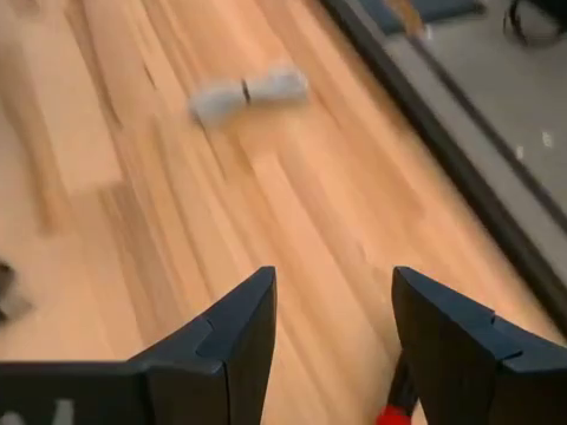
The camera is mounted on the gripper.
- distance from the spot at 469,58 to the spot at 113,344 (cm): 186.6
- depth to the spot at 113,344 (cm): 24.8
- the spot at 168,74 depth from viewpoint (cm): 35.4
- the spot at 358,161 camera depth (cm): 33.3
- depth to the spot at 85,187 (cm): 29.5
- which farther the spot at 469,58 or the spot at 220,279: spot at 469,58
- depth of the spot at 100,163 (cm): 30.5
